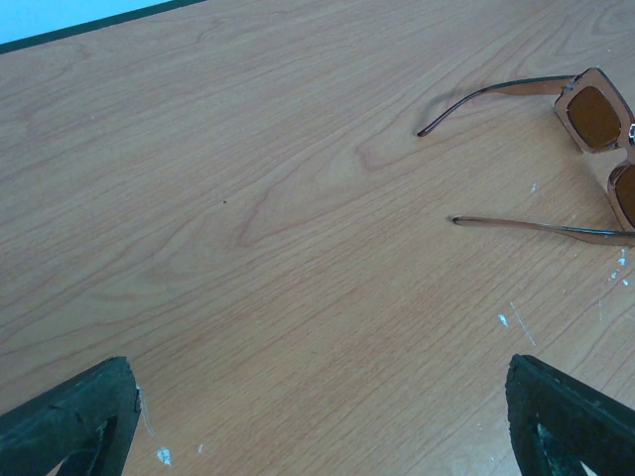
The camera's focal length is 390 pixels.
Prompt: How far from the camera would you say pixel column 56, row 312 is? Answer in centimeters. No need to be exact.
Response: About 20 cm

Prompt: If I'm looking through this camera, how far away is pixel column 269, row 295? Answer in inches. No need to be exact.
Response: About 9 in

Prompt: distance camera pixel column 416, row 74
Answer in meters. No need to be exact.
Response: About 0.33 m

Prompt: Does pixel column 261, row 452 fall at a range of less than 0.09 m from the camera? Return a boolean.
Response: False

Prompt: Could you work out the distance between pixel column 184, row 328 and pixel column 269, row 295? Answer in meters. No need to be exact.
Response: About 0.05 m

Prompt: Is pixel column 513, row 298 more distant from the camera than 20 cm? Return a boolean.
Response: True

